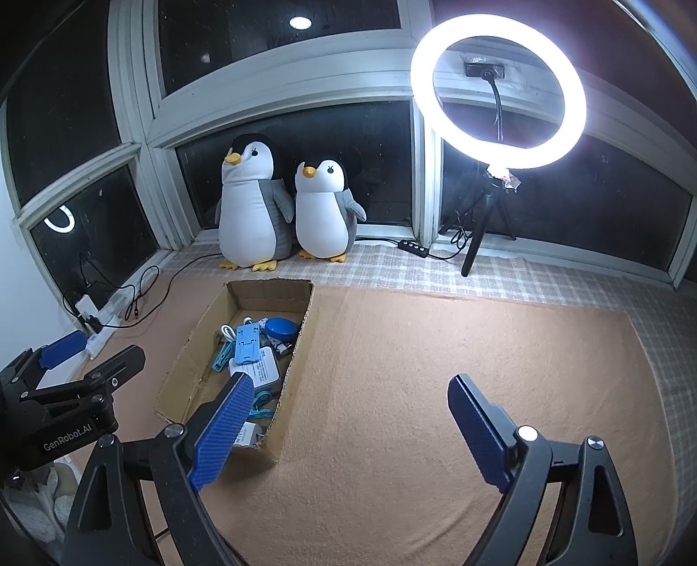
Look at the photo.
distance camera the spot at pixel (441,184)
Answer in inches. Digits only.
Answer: 19.1
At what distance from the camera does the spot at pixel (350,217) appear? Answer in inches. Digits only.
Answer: 20.2
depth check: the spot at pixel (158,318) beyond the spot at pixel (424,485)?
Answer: Yes
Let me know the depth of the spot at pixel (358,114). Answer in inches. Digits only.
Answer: 17.6
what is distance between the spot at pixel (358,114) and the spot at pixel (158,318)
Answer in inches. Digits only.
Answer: 23.7
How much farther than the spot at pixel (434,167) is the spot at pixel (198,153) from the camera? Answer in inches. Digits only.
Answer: 4.6
